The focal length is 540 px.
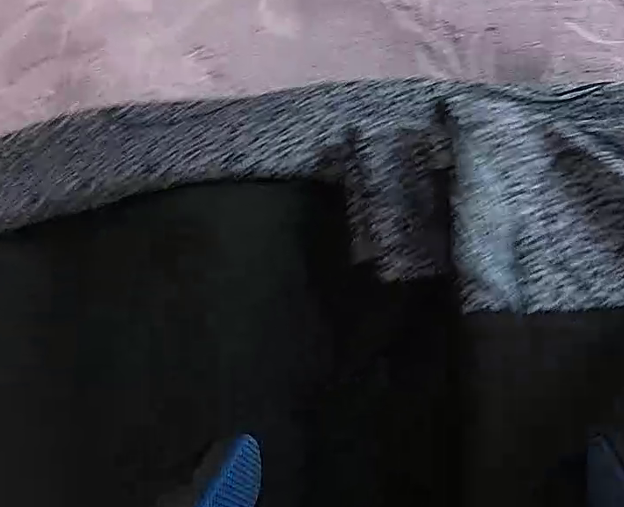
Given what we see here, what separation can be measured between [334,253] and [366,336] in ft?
0.082

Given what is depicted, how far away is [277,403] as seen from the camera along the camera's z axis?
13.7cm

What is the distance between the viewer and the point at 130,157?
166 millimetres

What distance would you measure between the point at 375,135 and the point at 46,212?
0.383 ft

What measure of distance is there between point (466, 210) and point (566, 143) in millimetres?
37

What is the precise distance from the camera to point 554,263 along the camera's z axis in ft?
0.405

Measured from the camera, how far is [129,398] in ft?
0.486

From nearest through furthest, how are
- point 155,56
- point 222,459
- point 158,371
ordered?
1. point 222,459
2. point 158,371
3. point 155,56

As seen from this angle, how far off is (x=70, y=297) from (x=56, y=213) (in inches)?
1.24

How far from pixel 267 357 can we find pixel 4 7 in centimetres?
24.5

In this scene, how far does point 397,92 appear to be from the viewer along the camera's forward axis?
0.489 feet

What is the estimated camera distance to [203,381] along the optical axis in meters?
0.143

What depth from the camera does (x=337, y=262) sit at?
146 millimetres

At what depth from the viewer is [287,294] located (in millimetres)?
146

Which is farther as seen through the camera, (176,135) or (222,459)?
(176,135)

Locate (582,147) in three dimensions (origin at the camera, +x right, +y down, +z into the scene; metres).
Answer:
(0.072, -0.030, 0.131)

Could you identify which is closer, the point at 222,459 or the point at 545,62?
the point at 222,459

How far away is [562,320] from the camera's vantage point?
0.399 feet

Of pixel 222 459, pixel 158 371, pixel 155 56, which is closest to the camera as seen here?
pixel 222 459

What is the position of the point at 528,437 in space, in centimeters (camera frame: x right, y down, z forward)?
(5.4, 4.7, 12.3)

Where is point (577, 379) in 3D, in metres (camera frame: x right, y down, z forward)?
(0.068, 0.032, 0.125)

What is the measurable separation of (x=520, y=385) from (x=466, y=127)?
68 millimetres

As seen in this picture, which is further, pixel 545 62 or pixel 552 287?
pixel 545 62
